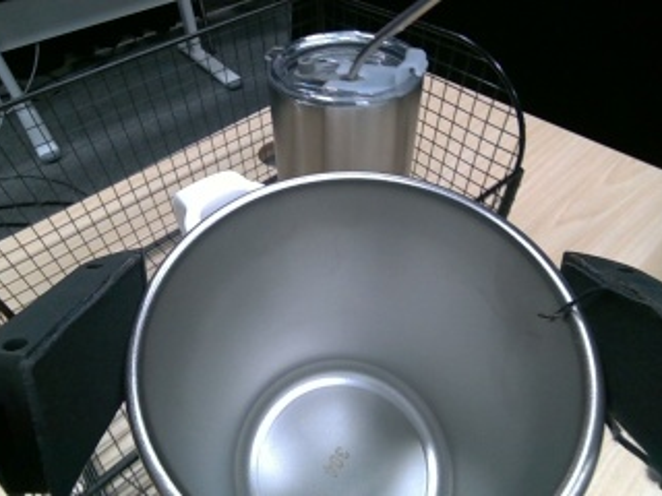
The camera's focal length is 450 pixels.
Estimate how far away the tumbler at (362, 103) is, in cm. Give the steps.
Actual size ≈ 7.9 cm
Opposite edges: (272, 105), (419, 102)
Apparent size = √((419 - 272)² + (105 - 102)²) = 147 px
Depth = focal length × actual size / apparent size = 450 × 7.9 / 147 = 24.2 cm
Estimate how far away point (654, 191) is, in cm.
42.1
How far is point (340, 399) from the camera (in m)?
0.118
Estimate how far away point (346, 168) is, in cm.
25.1
